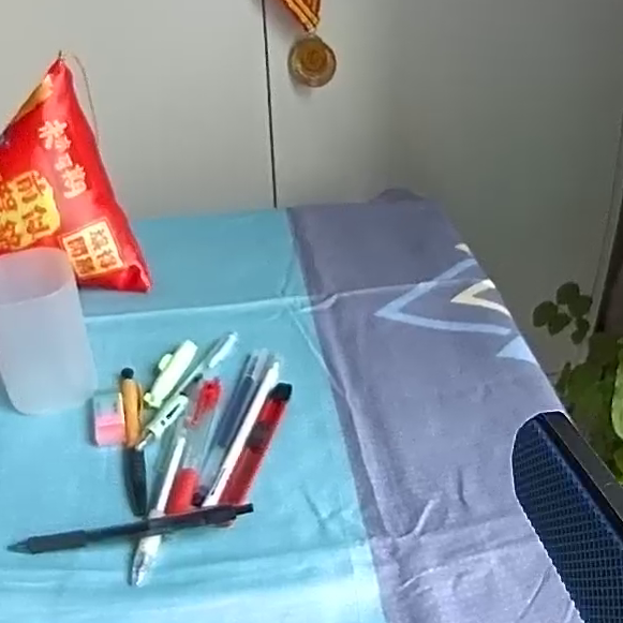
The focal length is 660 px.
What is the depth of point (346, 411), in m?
0.421
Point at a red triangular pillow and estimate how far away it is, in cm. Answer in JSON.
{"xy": [31, 209], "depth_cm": 51.6}
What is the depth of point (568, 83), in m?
0.830
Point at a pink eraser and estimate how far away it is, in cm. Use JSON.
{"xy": [106, 418], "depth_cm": 41.4}
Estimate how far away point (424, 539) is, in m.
0.319
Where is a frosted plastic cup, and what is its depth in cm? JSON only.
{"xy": [33, 332], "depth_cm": 39.8}
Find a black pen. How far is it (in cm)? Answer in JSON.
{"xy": [133, 531], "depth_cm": 32.9}
